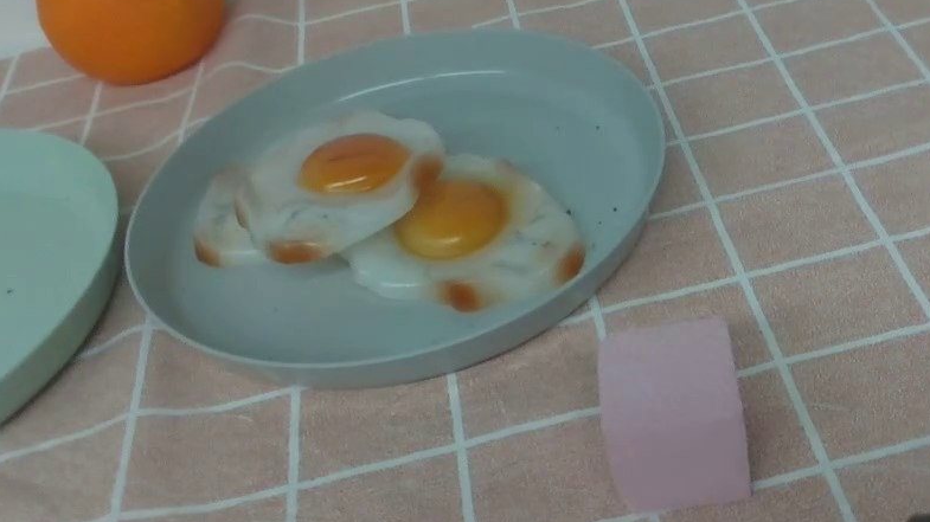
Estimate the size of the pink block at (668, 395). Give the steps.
Actual size ~ 4.7 cm
Endpoints: (658, 327), (686, 505)
Size in pixels = sqrt((686 - 658)**2 + (505 - 327)**2) = 180 px
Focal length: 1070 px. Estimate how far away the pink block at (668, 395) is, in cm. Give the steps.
Distance from the camera = focal length * actual size / size in pixels = 1070 * 4.7 / 180 = 27.9 cm
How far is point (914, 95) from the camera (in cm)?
39.7
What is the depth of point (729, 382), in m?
0.268
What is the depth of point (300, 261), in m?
0.337
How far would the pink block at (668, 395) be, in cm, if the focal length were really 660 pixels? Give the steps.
Distance from the camera = focal length * actual size / size in pixels = 660 * 4.7 / 180 = 17.2 cm
